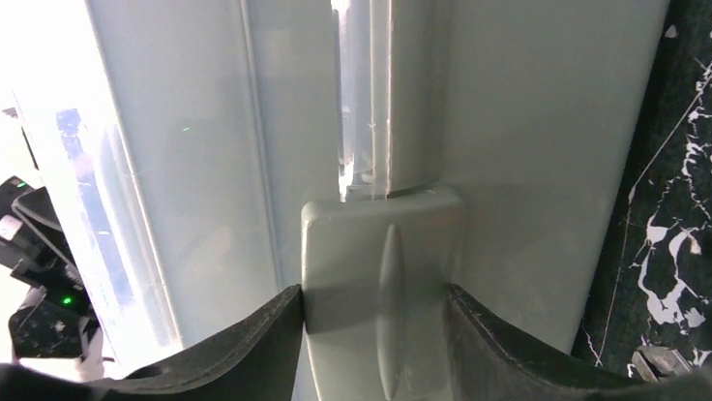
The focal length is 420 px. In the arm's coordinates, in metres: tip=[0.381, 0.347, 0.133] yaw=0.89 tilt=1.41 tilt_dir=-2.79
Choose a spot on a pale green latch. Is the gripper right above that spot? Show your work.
Pale green latch: at (381, 295)
Spot straight below the gripper: (645, 259)
Gap right in the image ≈ 0.009 m (as if seen from straight overhead; perspective puts the point's pixel left of the landing spot)
Gap up in the image ≈ 0.001 m
Image right, in the arm's axes = (cos(yaw), sin(yaw)) = (cos(0.89), sin(0.89)) = (0.629, 0.777)
Image up, in the arm's axes = (-sin(yaw), cos(yaw)) = (-0.777, 0.629)
Move = gap right × image right + gap up × image up = 0.009 × (0.629, 0.777) + 0.001 × (-0.777, 0.629) = (0.005, 0.008) m
Target = tip + move = (0.381, 0.347) + (0.005, 0.008) = (0.386, 0.355) m
Length of the move = √(0.005² + 0.008²) = 0.009 m
Lined up (within 0.02 m)? 0.009 < 0.02, so yes
